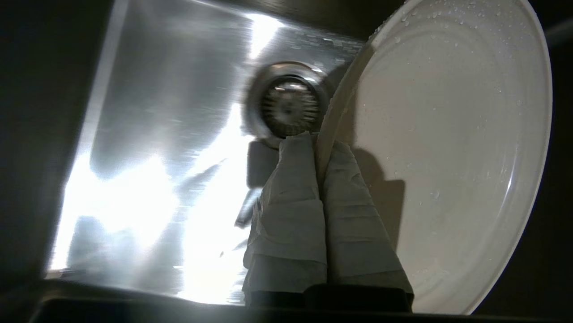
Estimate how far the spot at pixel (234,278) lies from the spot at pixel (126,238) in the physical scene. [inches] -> 5.8 inches
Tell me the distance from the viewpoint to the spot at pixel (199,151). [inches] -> 14.3 inches
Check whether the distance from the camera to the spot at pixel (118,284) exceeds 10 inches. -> Yes
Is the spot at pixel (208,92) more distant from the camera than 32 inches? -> No
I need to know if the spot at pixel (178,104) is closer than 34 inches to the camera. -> Yes
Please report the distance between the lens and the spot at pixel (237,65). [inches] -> 14.2 inches
